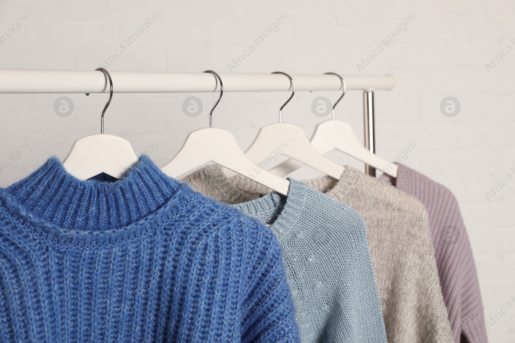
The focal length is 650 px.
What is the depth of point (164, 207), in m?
1.023
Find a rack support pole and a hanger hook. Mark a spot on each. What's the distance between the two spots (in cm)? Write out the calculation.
Rack support pole: pixel (369, 126), depth ≈ 152.7 cm
Hanger hook: pixel (110, 94), depth ≈ 107.6 cm
Difference in the image plane ≈ 50.4 cm
Depth difference = 152.7 - 107.6 = 45.1 cm
Straight-line distance = √(difference in the image plane² + depth difference²) = √(50.4² + 45.1²) = 67.6 cm
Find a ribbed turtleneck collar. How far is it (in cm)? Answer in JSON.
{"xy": [92, 196], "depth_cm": 103.0}
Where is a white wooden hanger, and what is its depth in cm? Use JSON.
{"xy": [220, 154], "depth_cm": 115.8}
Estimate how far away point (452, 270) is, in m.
1.390
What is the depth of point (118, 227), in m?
1.029
